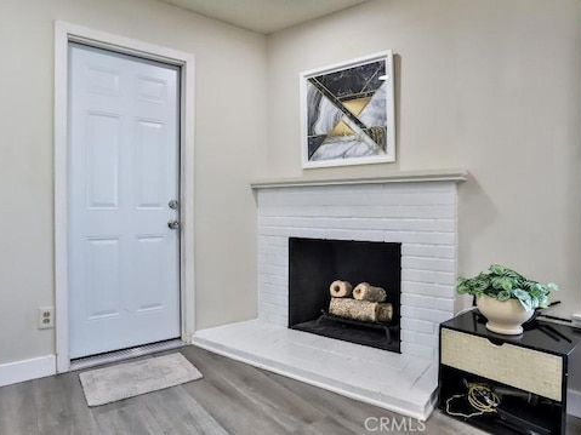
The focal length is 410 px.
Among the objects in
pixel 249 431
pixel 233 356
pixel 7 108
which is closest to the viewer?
pixel 249 431

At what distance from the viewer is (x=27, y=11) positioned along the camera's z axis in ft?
7.64

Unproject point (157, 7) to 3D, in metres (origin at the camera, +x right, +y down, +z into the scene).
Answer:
(-0.92, -1.44, 2.83)

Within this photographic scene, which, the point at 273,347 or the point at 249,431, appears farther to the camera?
the point at 273,347

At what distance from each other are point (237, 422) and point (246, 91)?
2.43 meters

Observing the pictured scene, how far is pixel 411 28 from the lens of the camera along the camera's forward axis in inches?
104

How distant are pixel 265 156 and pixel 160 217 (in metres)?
1.02

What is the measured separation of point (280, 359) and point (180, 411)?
72 centimetres

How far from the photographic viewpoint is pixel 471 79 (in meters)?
2.40

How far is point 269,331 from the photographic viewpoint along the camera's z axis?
3.10 meters

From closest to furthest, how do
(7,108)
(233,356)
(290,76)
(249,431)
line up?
(249,431) → (7,108) → (233,356) → (290,76)

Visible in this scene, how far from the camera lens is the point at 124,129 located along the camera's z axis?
277cm

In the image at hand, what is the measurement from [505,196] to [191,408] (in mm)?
1987

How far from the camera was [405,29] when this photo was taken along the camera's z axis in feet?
8.72

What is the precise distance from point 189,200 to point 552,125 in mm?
2269

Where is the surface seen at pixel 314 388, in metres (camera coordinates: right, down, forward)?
(0.13, 0.94, 2.29)

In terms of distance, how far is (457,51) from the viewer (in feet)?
8.05

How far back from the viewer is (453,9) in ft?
8.10

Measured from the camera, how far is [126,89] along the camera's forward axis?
2775 mm

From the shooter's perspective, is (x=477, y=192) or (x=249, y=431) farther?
(x=477, y=192)

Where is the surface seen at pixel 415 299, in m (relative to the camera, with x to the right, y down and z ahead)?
(0.77, 0.51, 2.58)

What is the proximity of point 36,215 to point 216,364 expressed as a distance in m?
1.40

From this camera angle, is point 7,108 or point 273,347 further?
point 273,347
